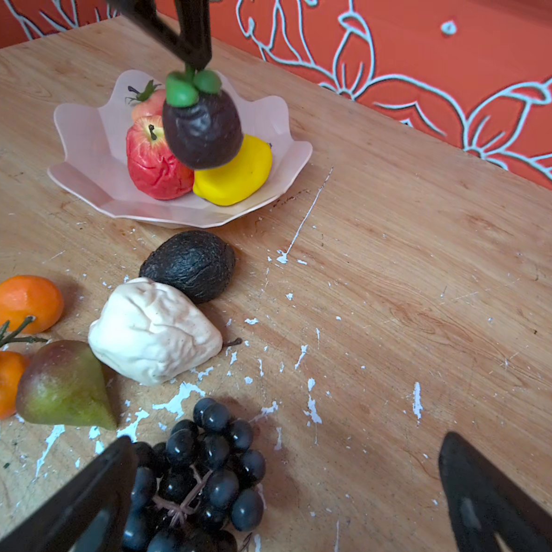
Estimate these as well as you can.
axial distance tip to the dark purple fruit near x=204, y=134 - 18 centimeters
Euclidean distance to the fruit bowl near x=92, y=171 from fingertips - 33 centimeters
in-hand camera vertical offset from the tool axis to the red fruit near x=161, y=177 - Up: 3 centimeters
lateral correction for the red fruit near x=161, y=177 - Left: 13 centimeters
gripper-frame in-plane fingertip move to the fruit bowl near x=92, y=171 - Left: 20 centimeters, up: 3 centimeters
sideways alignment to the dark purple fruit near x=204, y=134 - Left: 6 centimeters
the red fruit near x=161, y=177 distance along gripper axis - 25 centimeters
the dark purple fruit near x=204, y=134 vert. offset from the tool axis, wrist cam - Up: 7 centimeters
